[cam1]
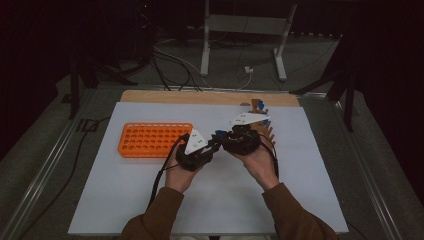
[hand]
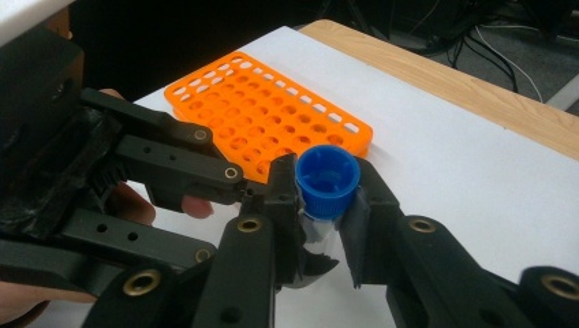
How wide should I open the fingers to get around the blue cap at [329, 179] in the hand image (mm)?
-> 17 millimeters.
